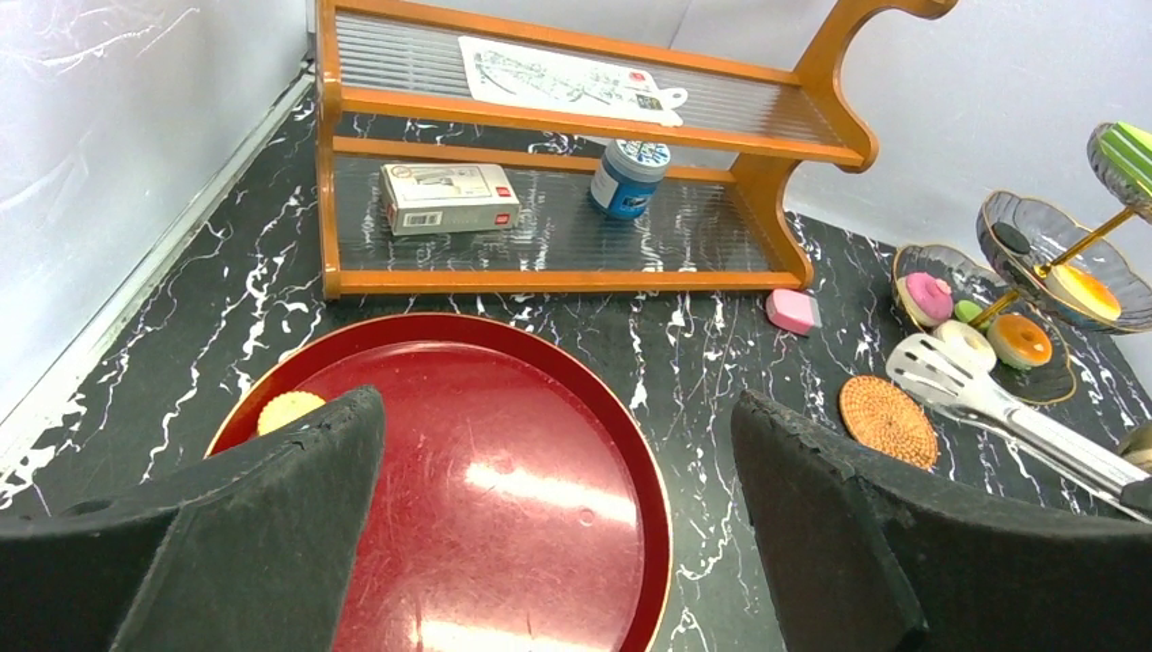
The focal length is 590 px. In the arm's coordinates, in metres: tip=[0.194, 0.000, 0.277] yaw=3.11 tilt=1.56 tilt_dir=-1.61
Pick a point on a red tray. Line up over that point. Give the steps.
Red tray: pixel (514, 553)
Going straight down, the gripper lands at: (422, 630)
Error right in the image ≈ 0.053 m
Error up in the image ≈ 0.050 m
Image right, in the arm's axes = (cos(yaw), sin(yaw)) = (cos(3.11), sin(3.11)) = (-1.000, 0.032)
Image up, in the arm's axes = (-sin(yaw), cos(yaw)) = (-0.032, -1.000)
Move = error right · image right + error up · image up = 0.053 · (-1.000, 0.032) + 0.050 · (-0.032, -1.000) = (-0.055, -0.048) m
Goal = tip + move = (0.194, 0.000) + (-0.055, -0.048) = (0.139, -0.048) m
Length of the move = √((-0.055)² + (-0.048)²) = 0.073 m
Lined up before the move (within 0.02 m)? 0.073 ≥ 0.02, so no
